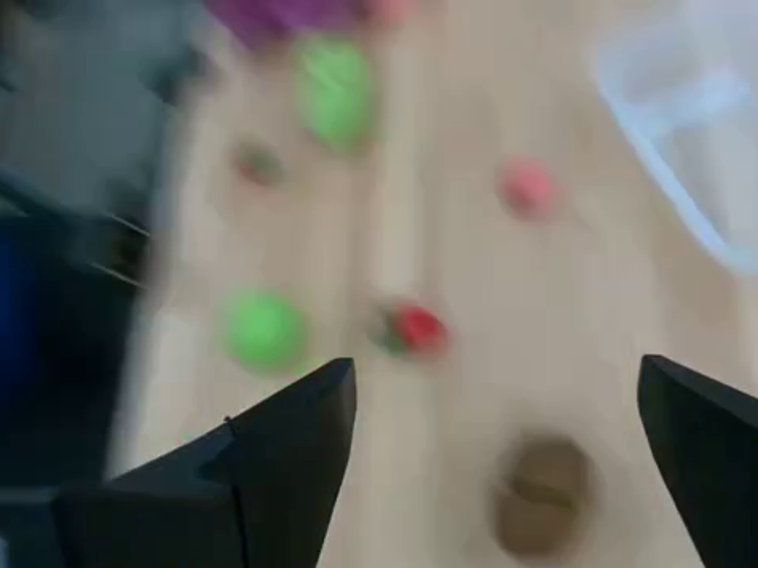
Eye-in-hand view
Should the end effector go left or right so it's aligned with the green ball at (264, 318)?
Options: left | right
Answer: left
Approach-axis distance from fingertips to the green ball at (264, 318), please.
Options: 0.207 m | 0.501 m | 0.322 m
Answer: 0.207 m
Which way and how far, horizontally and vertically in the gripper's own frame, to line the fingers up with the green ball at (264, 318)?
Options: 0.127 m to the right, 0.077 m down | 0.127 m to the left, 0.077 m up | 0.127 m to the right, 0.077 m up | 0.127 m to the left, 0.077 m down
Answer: 0.127 m to the left, 0.077 m down
